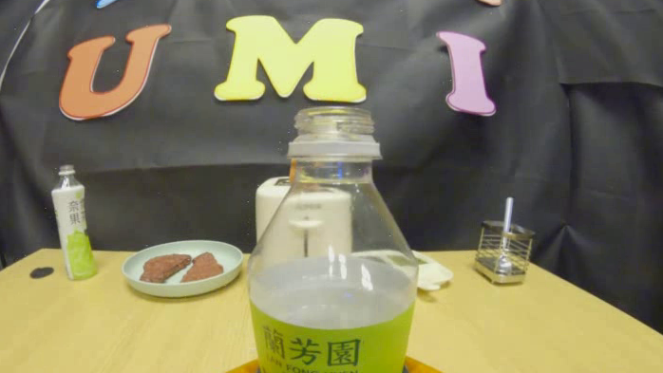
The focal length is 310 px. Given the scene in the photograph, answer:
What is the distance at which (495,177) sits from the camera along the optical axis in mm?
718

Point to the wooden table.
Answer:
(32,350)

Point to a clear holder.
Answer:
[503, 251]

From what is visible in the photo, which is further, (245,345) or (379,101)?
(379,101)

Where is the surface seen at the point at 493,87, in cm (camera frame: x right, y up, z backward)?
(42.5, 32.7, -69.8)

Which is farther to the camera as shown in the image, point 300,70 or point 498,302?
point 300,70

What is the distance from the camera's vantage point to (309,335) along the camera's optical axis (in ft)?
0.262

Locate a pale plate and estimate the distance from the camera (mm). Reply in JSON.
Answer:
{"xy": [181, 267], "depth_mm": 422}

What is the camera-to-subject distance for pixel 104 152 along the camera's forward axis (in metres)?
0.543

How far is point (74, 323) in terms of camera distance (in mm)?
220

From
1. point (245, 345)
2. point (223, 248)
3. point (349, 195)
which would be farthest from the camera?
point (223, 248)

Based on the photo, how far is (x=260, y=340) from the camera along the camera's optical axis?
0.296 feet

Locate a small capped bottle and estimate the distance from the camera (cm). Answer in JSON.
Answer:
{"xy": [73, 222], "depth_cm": 33.6}

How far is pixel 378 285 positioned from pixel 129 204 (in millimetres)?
656

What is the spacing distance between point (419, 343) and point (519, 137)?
714mm

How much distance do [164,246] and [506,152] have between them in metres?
0.828

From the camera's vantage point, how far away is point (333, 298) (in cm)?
8.4

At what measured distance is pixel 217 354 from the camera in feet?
0.753

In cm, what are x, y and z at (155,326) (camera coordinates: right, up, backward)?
(-19.6, -16.5, -26.0)

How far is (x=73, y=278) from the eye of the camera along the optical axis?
329 millimetres

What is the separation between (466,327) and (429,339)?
0.209 ft
